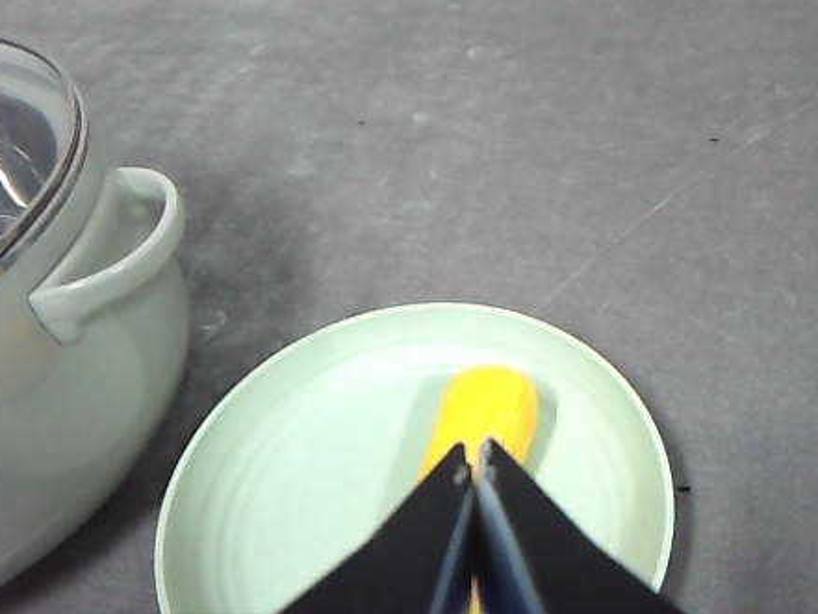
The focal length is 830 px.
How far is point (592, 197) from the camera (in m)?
0.481
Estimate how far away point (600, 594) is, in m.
0.084
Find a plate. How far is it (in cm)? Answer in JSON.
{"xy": [295, 472], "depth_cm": 36.4}
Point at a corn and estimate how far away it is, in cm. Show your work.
Pixel: (488, 412)
Edges: (433, 425), (538, 408)
Span in pixels = √((538 - 433)² + (425 - 408)²) = 106 px
Real span ≈ 4.4 cm
Depth = focal length × real span / span in pixels = 830 × 4.4 / 106 = 34.5 cm
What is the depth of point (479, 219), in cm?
47.7
